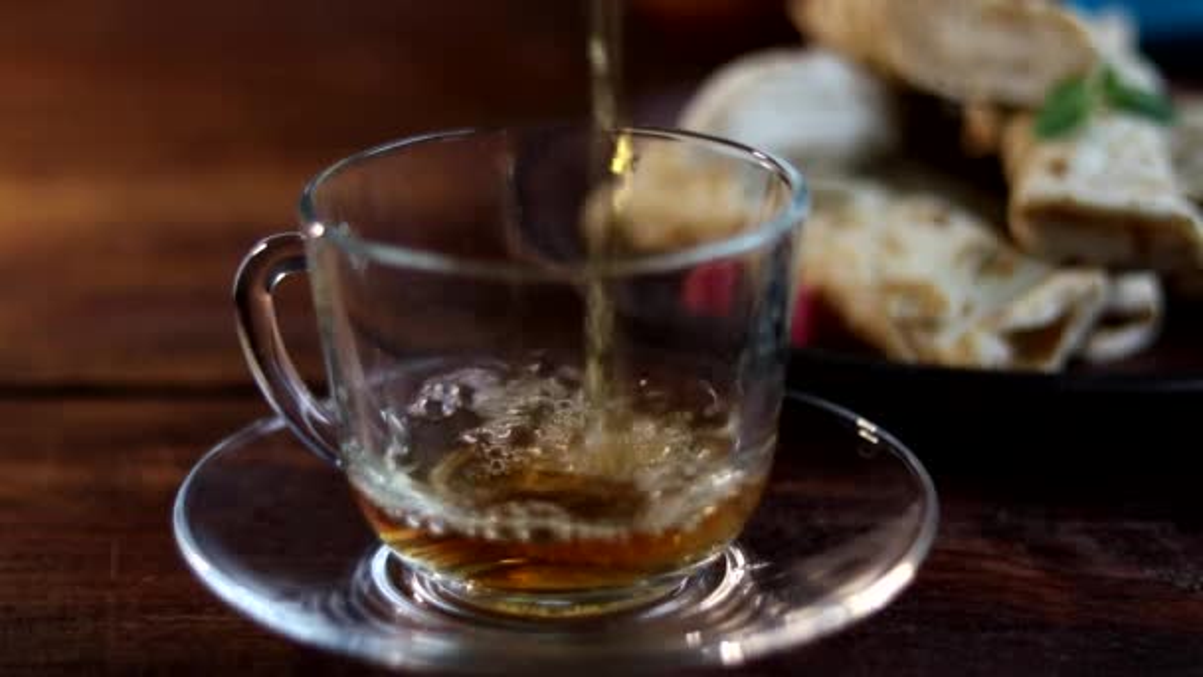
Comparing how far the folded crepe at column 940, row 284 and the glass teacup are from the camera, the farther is the folded crepe.
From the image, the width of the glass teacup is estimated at 0.087 m.
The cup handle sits 0.419 m from the camera.
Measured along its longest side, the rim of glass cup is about 0.082 m.
